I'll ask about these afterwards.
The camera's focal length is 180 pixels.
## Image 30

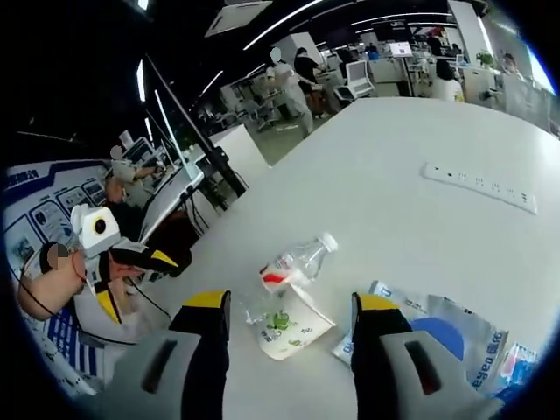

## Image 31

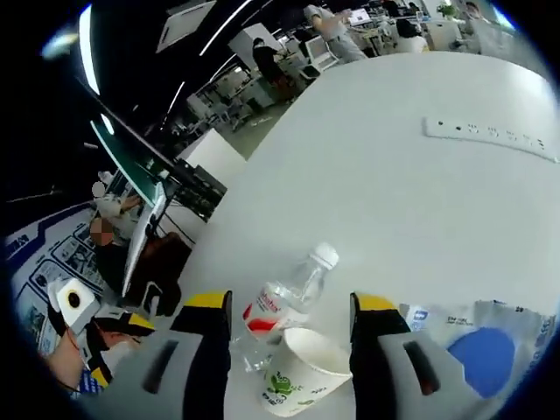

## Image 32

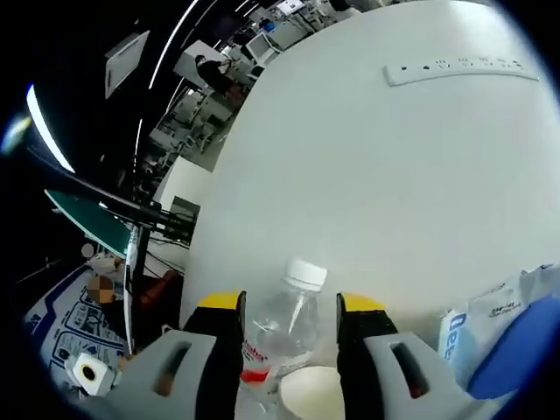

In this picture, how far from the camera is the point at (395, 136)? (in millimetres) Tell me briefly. Maybe 150 mm.
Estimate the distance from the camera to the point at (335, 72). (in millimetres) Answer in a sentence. I'd say 259 mm.
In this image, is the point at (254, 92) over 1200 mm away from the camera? No
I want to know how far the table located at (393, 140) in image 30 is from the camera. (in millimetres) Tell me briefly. About 415 mm from the camera.
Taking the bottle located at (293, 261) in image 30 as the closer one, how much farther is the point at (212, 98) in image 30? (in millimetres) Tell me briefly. Just about 3897 mm.
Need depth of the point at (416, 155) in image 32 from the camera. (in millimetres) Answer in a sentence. The point at (416, 155) in image 32 sits about 131 mm away.
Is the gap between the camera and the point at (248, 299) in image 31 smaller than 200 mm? No
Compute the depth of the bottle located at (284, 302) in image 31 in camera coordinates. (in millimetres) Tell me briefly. Looks like 152 mm.
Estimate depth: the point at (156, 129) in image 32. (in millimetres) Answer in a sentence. The depth is 3682 mm.
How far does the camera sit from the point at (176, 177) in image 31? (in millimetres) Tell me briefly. 441 mm or so.
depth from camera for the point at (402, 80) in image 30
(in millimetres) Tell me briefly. Depth: 2694 mm.
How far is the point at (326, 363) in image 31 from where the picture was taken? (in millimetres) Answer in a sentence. It's roughly 105 mm from the lens.
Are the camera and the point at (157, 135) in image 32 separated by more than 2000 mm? Yes
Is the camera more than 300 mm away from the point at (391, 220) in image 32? No
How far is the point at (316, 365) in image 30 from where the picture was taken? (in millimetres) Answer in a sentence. I'd estimate 169 mm.
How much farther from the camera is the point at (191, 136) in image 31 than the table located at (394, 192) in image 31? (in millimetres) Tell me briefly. 3987 mm, approximately.
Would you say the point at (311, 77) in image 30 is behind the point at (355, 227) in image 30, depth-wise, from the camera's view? Yes
